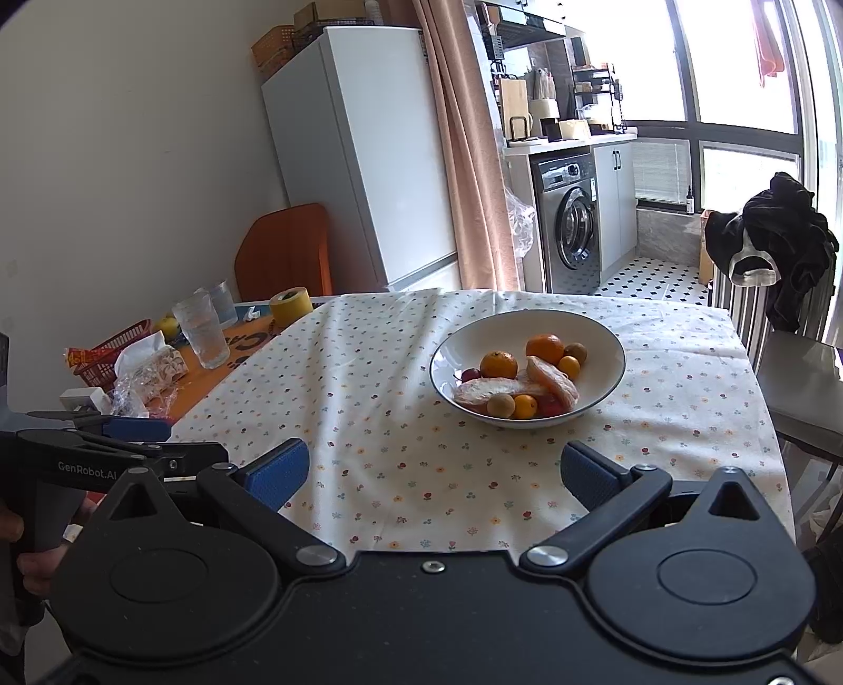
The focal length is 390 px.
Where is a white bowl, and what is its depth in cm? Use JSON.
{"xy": [507, 331], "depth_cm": 48.2}
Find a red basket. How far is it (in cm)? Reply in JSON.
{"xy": [100, 374], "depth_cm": 61.5}
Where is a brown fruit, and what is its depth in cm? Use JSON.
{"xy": [575, 350], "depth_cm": 41.4}
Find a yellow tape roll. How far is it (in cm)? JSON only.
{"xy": [288, 305], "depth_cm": 70.1}
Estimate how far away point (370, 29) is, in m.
0.925
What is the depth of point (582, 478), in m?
0.111
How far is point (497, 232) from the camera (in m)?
1.428
